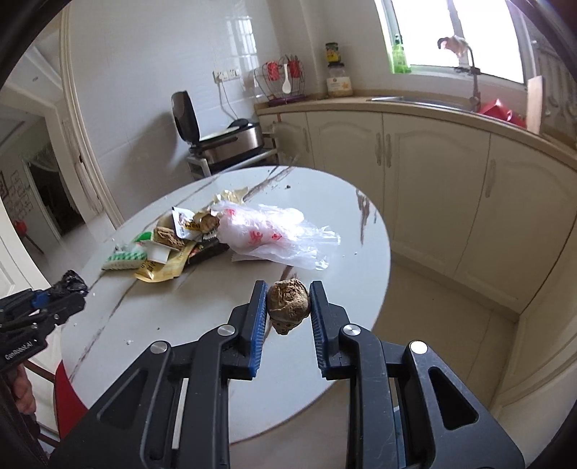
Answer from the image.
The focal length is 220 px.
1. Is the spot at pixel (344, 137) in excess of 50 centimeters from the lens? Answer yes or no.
Yes.
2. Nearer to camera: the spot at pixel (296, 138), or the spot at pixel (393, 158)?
spot at pixel (393, 158)
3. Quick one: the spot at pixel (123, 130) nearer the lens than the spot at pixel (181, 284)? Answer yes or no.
No.
